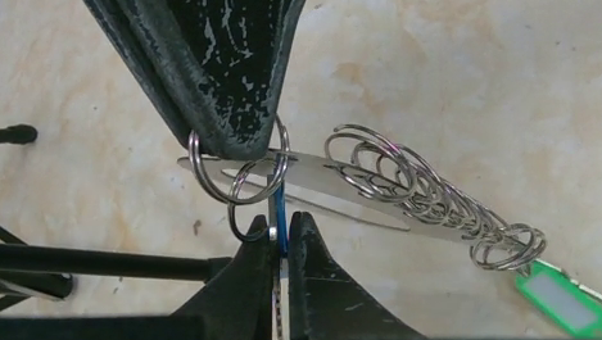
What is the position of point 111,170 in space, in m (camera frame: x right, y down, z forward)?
(-0.150, 0.000, 0.435)

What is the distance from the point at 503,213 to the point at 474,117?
0.181 feet

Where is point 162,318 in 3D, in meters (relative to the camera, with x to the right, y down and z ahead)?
(-0.009, 0.009, 0.034)

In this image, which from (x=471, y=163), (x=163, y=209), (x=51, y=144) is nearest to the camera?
(x=471, y=163)

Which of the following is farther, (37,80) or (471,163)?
(37,80)

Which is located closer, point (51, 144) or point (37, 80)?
point (51, 144)

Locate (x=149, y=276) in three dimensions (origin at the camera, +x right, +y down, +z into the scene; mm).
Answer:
(-85, 59, 310)

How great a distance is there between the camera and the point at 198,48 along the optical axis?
3.57 inches

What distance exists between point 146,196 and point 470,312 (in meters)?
0.24

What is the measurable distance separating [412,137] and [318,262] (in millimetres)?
221

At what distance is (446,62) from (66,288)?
1.022ft

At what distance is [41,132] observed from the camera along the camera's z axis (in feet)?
1.61

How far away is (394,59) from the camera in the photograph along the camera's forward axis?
1.103 feet

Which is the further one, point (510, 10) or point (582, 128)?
point (510, 10)

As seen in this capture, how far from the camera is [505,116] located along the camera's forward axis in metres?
0.30

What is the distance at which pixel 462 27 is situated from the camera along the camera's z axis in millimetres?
320

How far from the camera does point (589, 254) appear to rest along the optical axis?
262mm

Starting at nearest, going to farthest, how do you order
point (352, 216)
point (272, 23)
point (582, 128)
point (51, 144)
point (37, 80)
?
point (272, 23) < point (582, 128) < point (352, 216) < point (51, 144) < point (37, 80)

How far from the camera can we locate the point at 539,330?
0.27 metres

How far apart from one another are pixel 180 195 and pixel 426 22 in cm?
20.2

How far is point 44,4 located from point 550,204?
501 millimetres

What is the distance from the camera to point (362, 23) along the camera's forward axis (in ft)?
1.16

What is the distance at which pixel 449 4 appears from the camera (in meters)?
0.33
